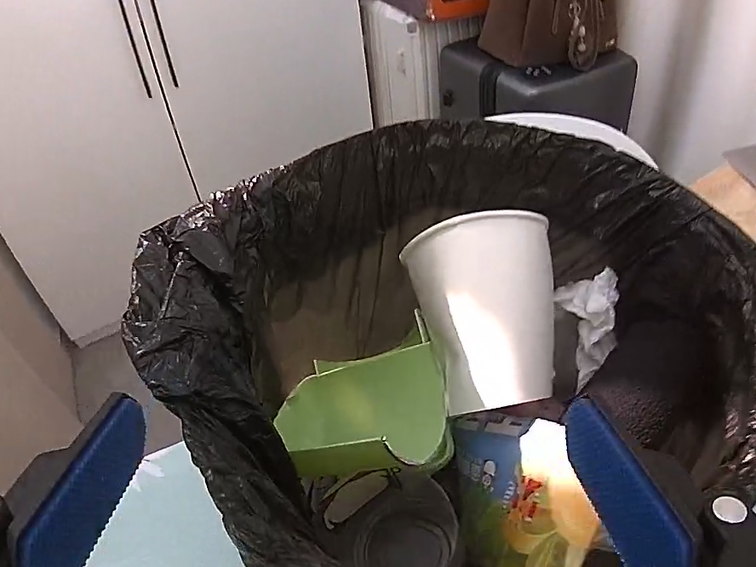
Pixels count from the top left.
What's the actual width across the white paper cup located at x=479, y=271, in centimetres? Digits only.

6.3

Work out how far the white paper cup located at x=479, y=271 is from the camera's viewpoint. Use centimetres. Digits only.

24.1

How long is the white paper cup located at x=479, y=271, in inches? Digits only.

3.6

